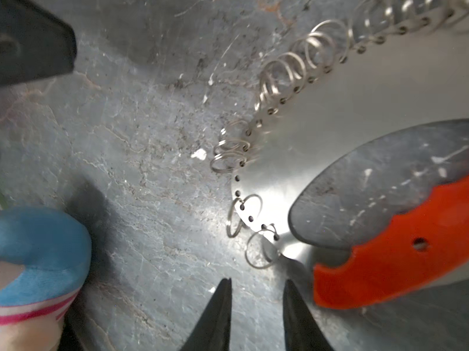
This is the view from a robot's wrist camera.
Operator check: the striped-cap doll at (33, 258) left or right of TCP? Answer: left
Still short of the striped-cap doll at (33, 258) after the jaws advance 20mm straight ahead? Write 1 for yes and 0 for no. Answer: 1
